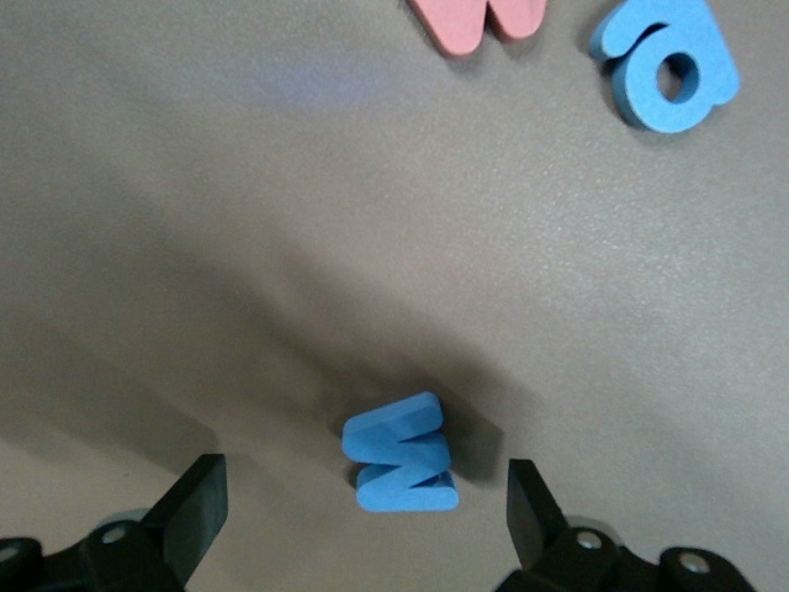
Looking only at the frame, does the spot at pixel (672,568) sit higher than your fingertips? No
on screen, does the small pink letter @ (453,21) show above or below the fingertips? Above
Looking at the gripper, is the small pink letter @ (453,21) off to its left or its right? Right
